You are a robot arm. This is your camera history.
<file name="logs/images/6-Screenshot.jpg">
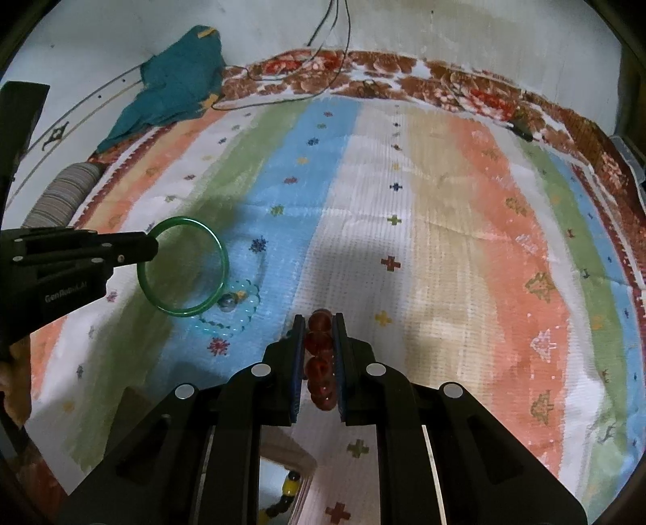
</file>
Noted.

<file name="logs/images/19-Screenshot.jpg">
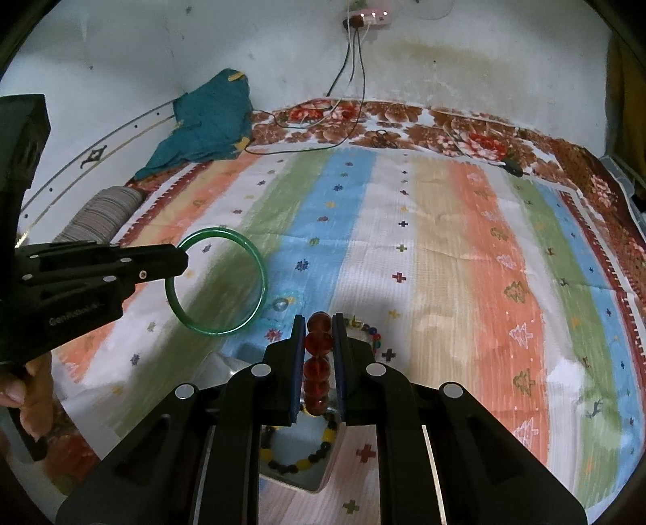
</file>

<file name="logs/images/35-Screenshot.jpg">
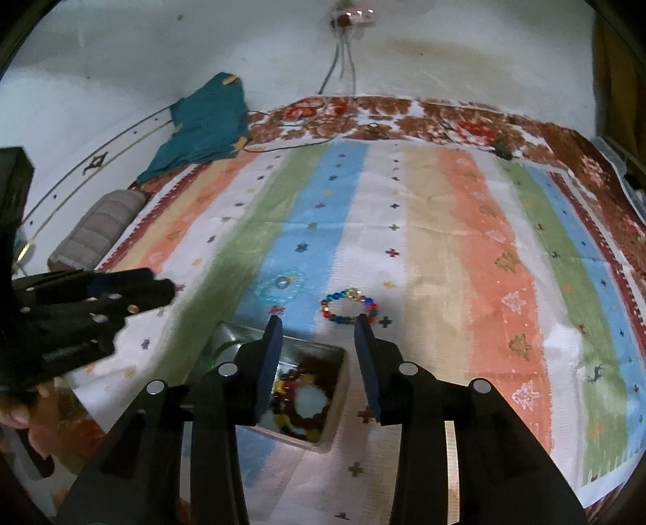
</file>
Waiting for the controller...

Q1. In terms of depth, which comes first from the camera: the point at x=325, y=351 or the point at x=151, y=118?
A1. the point at x=325, y=351

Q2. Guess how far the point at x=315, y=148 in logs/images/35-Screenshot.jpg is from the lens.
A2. 68.3 centimetres

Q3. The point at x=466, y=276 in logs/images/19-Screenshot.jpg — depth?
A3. 32.3 centimetres

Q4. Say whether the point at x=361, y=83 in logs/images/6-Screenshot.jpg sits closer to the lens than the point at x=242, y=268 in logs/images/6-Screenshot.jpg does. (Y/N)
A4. N

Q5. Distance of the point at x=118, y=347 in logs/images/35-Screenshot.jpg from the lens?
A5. 29.1 centimetres

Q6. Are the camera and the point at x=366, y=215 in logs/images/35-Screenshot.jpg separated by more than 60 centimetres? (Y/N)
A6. N

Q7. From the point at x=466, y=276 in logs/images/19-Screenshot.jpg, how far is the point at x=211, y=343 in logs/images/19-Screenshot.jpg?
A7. 36.8 centimetres

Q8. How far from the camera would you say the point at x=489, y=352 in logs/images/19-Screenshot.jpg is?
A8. 24.3 centimetres

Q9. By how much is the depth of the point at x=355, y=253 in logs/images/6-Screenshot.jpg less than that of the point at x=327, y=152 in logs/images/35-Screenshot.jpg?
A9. 40.3 centimetres

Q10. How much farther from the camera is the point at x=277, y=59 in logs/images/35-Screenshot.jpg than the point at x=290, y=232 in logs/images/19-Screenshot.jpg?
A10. 35.5 centimetres

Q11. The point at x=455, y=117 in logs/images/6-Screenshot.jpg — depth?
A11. 44.6 centimetres

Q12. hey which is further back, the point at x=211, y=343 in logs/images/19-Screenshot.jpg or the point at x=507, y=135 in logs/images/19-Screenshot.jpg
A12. the point at x=507, y=135 in logs/images/19-Screenshot.jpg

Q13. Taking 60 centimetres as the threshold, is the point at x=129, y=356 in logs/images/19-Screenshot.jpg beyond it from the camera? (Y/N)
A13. N

